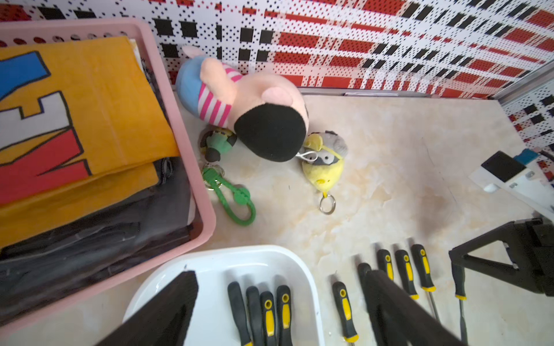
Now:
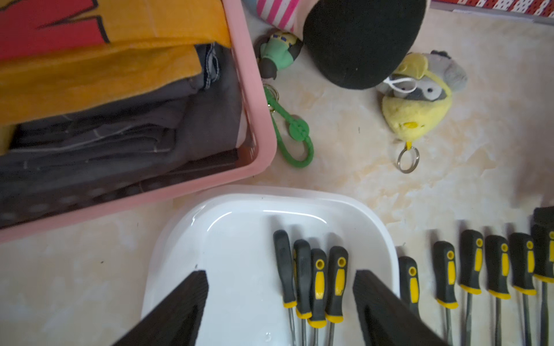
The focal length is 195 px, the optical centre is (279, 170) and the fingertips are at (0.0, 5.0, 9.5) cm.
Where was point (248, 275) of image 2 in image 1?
[208, 329]
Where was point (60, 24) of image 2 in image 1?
[55, 170]
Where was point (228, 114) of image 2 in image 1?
[180, 202]
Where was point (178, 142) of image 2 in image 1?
[141, 230]
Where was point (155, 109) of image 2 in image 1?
[124, 210]
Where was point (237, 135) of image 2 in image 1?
[188, 216]
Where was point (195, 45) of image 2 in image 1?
[153, 162]
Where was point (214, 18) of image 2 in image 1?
[166, 142]
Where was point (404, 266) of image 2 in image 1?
[336, 290]
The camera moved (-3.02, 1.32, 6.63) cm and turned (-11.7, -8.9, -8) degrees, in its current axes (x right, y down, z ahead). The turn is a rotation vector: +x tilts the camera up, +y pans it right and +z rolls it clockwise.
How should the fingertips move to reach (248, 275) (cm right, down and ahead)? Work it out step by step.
Match in image 1: (208, 329)
Lens distortion: small, but non-square pixels can throw off triangulation
Depth ≈ 18.3 cm
Right of the camera ≈ -2.9 cm
Down from the camera ≈ 9.2 cm
From the fingertips = (right, down, depth) − fingertips = (-2.9, 9.2, 18.3) − (0.0, 5.0, 9.5) = (-2.9, 4.2, 8.8) cm
Between the fingers? no
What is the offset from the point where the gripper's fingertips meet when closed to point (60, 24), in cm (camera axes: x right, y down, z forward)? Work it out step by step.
Match in image 1: (55, 170)
Lens distortion: small, but non-square pixels can throw off triangulation
Depth ≈ 9.6 cm
Right of the camera ≈ -10.8 cm
Down from the camera ≈ -6.8 cm
From the fingertips = (right, down, depth) − fingertips = (-10.8, -6.8, 9.6) − (0.0, 5.0, 9.5) = (-10.8, -11.8, 0.1) cm
Between the fingers? no
